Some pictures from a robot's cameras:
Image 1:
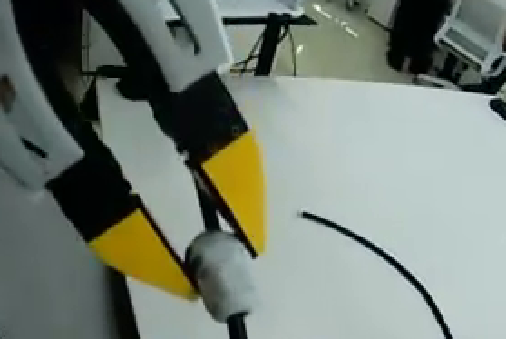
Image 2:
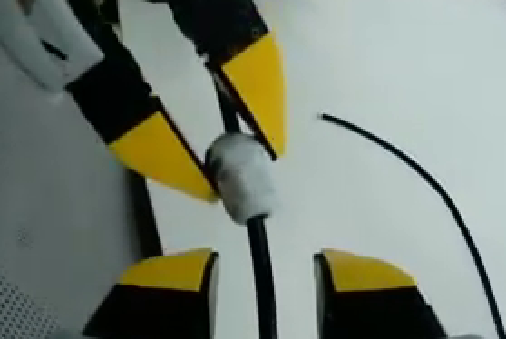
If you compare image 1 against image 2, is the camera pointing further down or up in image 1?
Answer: Up
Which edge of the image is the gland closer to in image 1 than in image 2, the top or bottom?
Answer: Bottom
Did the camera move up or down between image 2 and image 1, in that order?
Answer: Up
